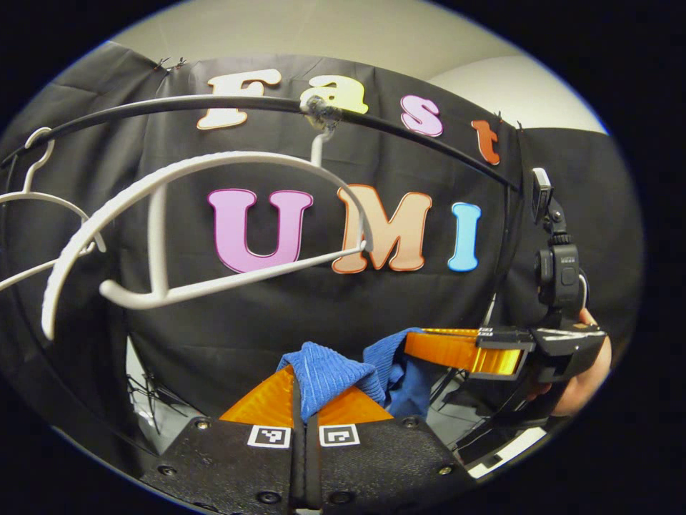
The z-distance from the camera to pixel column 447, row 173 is 0.759 metres.
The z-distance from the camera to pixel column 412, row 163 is 0.740 metres.
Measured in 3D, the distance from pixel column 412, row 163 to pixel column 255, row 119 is 0.569 metres.
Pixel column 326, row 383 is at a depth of 0.101 metres.
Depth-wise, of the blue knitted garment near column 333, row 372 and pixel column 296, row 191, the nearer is the blue knitted garment near column 333, row 372.
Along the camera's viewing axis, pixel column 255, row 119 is 0.588 metres out.
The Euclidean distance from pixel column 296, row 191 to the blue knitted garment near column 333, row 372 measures 0.624 metres.
